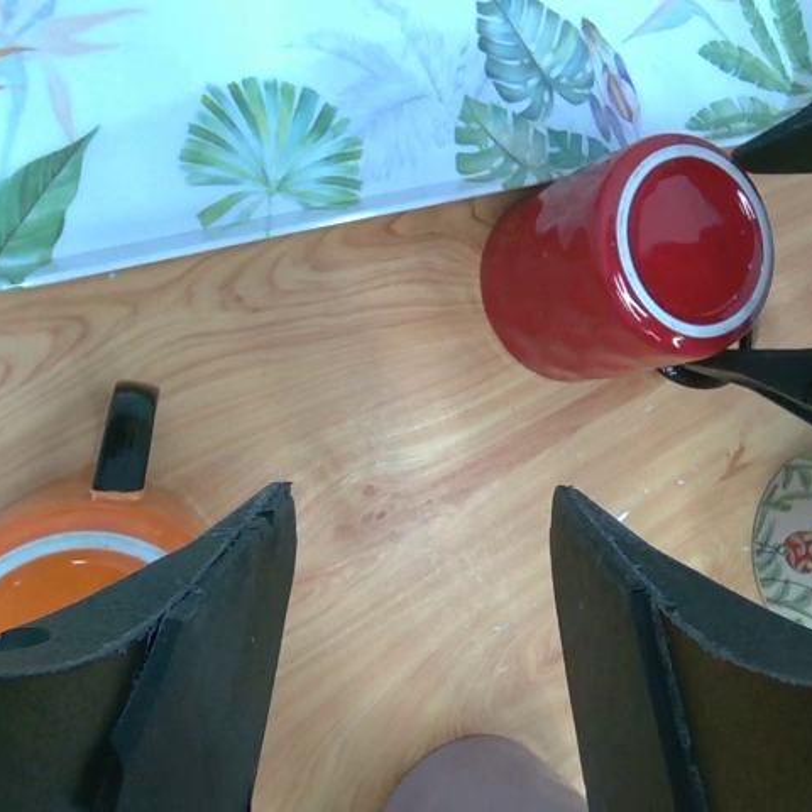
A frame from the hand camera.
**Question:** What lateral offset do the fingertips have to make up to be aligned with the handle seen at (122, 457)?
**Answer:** Probably 8.4cm left.

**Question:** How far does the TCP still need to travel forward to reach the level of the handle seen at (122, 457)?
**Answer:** Close to 3.8cm.

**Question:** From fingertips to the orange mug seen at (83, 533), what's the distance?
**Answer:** approx 9.3cm

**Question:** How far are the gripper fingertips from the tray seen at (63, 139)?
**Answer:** Around 20.3cm to the tray seen at (63, 139).

